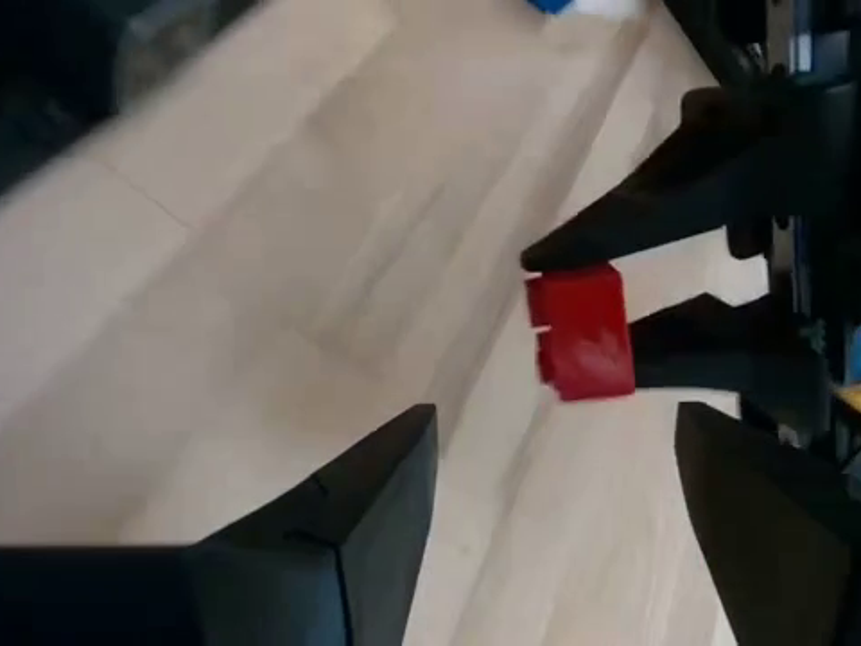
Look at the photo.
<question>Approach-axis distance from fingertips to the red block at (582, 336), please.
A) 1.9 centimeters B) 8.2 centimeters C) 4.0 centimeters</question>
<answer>C)</answer>
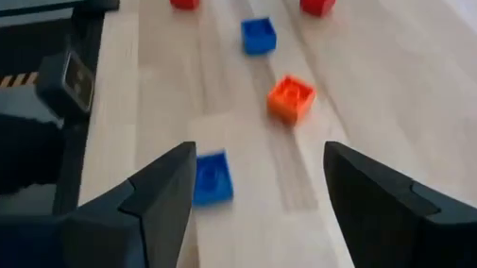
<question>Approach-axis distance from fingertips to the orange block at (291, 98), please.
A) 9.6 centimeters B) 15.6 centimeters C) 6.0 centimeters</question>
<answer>B)</answer>
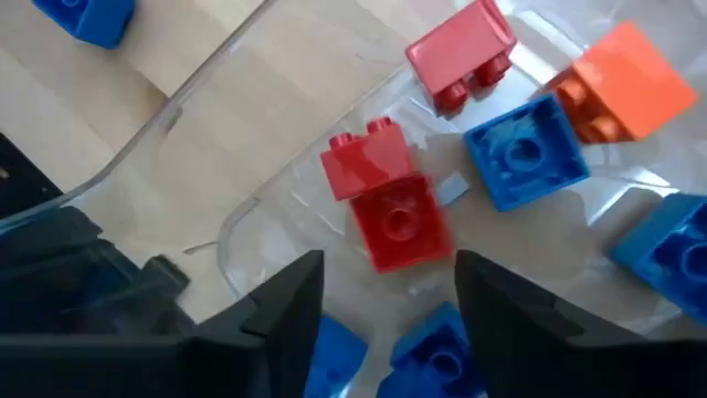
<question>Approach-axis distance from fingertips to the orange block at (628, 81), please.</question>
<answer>2.0 centimeters.</answer>
